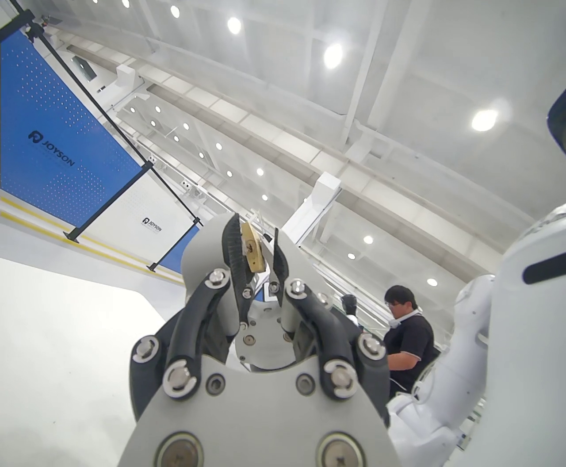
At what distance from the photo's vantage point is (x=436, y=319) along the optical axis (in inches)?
234.43

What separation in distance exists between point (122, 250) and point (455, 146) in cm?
545.1

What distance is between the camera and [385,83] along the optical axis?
129.70 inches

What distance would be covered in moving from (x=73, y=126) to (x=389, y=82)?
422.3 centimetres

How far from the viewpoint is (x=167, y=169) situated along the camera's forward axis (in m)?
7.405

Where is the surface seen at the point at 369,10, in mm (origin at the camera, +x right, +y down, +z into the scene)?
(1482, -3283, 2801)

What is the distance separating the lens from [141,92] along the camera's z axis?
21.448 ft

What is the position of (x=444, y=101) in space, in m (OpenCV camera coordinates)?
(2.804, -2.128, 3.123)

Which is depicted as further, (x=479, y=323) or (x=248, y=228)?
(x=479, y=323)

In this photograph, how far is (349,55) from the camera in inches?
134.70

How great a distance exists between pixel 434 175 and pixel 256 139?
434.3 centimetres

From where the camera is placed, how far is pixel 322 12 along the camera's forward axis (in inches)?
126.14

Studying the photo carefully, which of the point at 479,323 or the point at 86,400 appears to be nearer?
the point at 86,400

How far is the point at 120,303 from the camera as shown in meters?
0.539

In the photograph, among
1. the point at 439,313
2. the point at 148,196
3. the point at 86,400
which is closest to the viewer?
the point at 86,400

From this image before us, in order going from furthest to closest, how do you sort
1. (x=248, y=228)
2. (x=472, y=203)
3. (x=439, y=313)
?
(x=439, y=313), (x=472, y=203), (x=248, y=228)

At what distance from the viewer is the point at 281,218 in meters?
7.399

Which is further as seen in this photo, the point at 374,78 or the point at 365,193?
the point at 365,193

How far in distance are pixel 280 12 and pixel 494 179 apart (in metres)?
4.877

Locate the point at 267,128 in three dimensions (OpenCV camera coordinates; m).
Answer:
(-0.007, -2.900, 5.648)

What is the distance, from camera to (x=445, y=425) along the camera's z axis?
1.191ft

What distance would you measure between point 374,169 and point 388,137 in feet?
2.608

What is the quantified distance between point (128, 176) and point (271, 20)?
4088 millimetres
